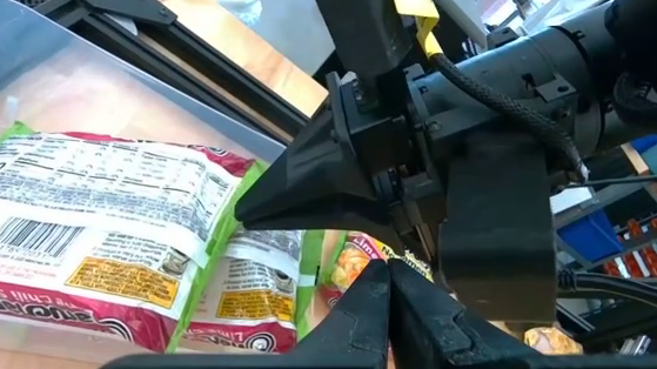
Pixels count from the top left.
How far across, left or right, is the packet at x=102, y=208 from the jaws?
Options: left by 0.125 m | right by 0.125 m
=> left by 0.125 m
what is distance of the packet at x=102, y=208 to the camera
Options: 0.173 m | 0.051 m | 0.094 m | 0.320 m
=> 0.173 m
